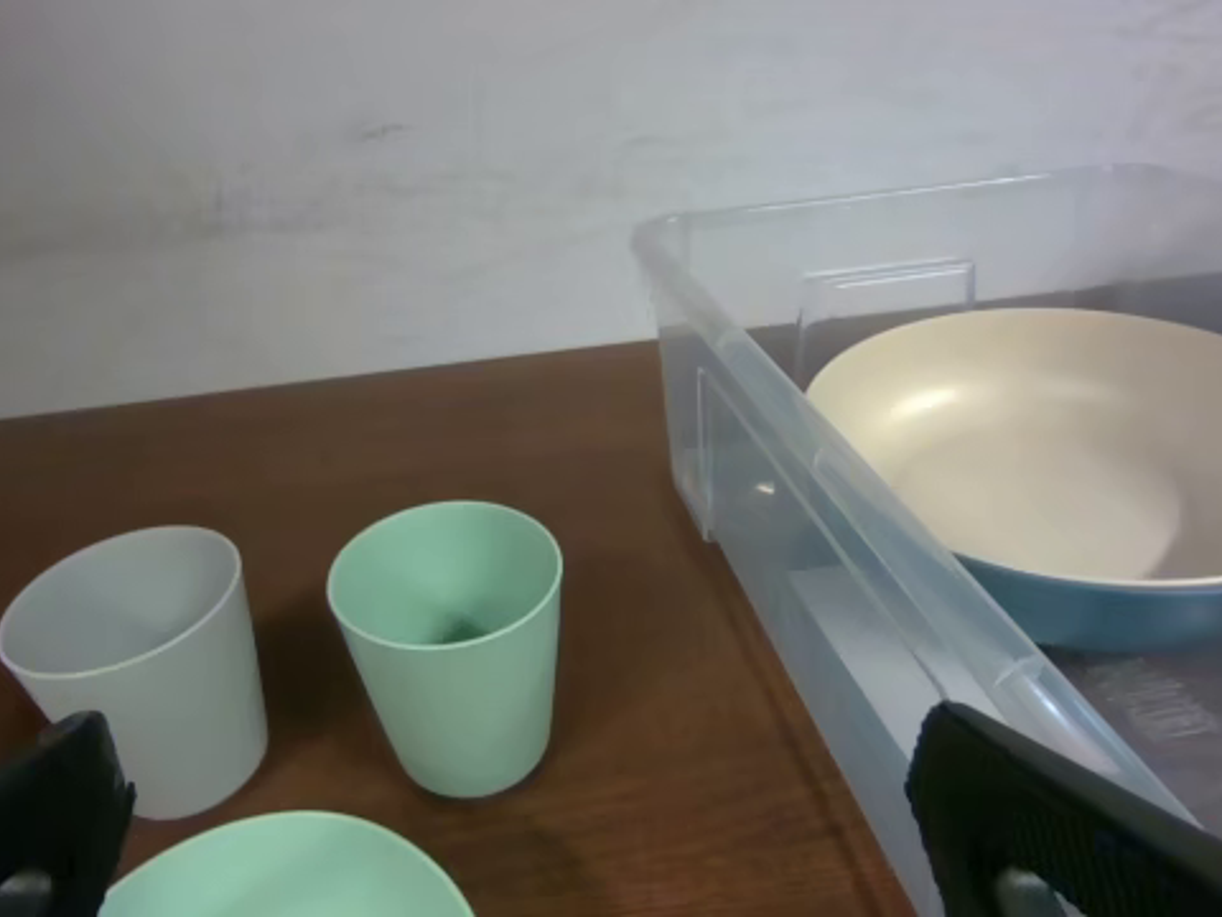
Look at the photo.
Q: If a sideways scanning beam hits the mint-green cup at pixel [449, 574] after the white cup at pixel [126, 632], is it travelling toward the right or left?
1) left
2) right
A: 2
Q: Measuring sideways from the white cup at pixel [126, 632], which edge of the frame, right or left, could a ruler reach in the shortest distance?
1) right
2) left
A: 2
